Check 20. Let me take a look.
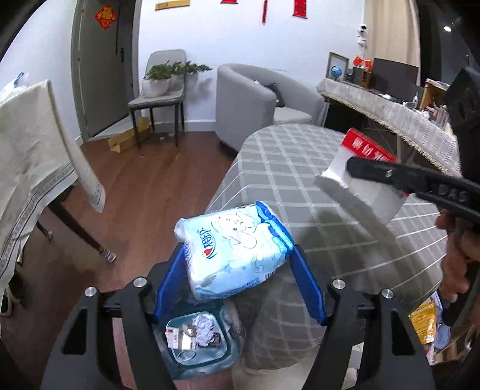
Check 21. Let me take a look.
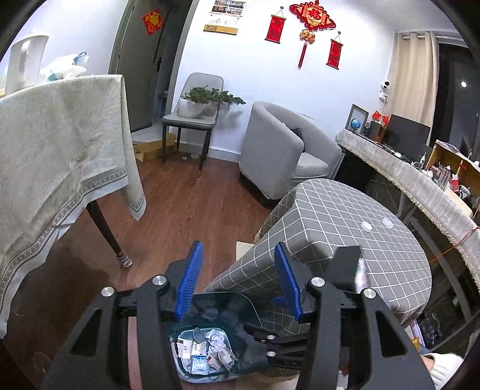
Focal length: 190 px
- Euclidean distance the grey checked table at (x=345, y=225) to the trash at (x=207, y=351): 22 inches
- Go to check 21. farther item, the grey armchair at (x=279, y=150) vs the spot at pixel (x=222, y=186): the spot at pixel (x=222, y=186)
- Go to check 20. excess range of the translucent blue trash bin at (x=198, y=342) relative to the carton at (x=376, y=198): 12 inches
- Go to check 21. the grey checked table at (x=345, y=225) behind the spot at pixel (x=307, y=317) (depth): 12 inches
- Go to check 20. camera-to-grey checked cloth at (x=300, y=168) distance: 11 inches
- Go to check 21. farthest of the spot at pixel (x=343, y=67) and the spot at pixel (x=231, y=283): the spot at pixel (x=343, y=67)
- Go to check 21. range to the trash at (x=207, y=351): 18 inches
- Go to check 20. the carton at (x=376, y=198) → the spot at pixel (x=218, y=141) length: 59 inches
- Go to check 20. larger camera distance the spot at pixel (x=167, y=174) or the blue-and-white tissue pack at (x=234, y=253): the spot at pixel (x=167, y=174)
